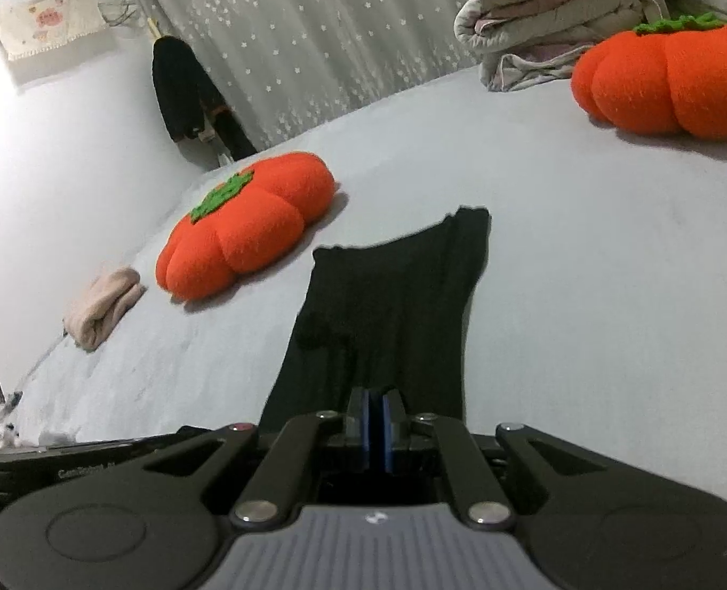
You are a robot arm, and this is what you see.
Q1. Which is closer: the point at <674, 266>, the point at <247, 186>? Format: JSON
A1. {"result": "point at <674, 266>"}

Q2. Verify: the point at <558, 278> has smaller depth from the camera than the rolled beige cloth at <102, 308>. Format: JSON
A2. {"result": true}

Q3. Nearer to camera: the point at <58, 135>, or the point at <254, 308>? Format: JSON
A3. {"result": "point at <254, 308>"}

